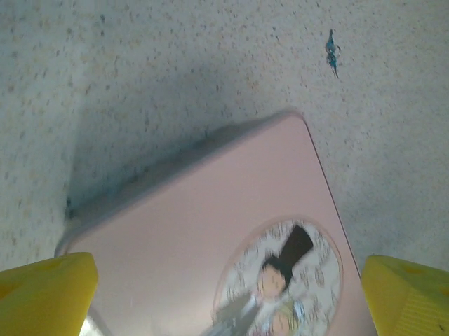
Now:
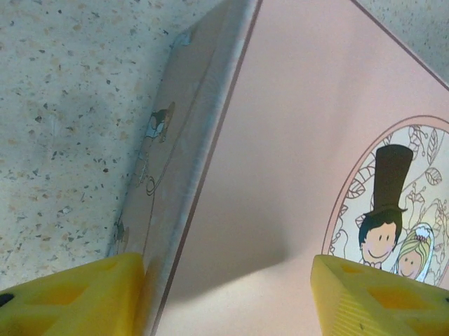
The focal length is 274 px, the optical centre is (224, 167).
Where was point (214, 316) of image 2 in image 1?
out of view
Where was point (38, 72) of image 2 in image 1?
out of view
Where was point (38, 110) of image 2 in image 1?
out of view
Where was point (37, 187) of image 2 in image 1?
out of view
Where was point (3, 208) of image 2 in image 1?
out of view
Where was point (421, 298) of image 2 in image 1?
on the gripper
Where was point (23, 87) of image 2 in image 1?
out of view
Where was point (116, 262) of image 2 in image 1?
on the gripper
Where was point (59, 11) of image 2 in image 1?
out of view
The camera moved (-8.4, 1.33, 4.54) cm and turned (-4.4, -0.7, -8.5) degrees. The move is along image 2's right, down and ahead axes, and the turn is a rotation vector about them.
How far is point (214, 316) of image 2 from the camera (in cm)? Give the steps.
Match in image 1: out of view, so can't triangulate
Depth ~ 8.8 cm
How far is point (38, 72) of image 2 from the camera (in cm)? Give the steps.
Match in image 1: out of view, so can't triangulate
Depth ~ 12.3 cm
